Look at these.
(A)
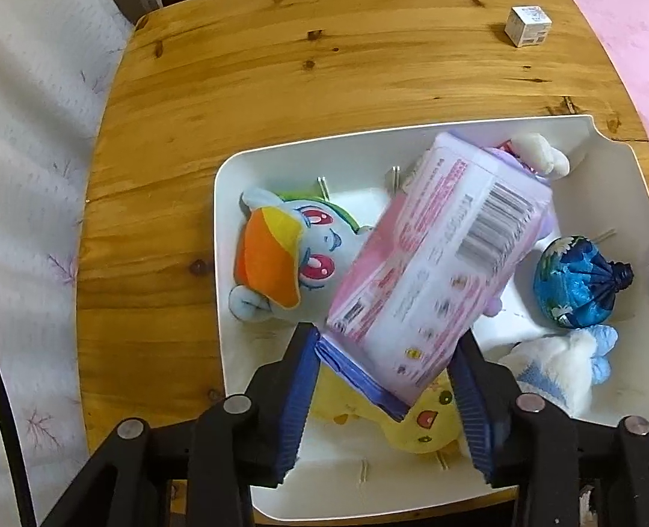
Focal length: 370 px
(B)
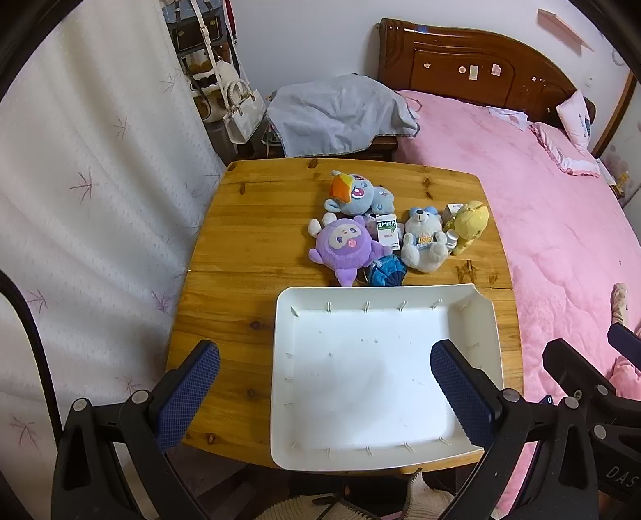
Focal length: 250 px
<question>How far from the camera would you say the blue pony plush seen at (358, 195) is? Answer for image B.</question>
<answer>roughly 44.0 centimeters</answer>
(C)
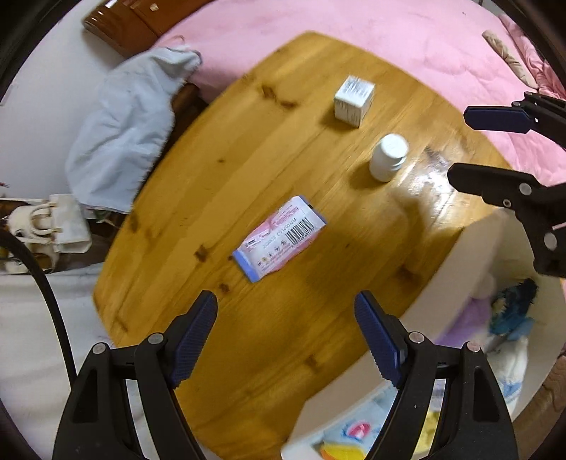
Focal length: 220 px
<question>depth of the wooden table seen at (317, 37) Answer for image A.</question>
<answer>roughly 36.2 centimeters</answer>
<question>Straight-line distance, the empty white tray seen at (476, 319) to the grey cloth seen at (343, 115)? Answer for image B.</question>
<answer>roughly 80.7 centimeters</answer>
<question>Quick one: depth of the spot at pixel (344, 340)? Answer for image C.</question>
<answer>roughly 20.1 centimeters</answer>
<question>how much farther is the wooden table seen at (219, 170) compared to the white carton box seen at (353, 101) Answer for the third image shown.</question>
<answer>roughly 6.9 centimeters</answer>
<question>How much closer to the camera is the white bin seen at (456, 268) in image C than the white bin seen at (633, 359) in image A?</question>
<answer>7.4 centimeters</answer>
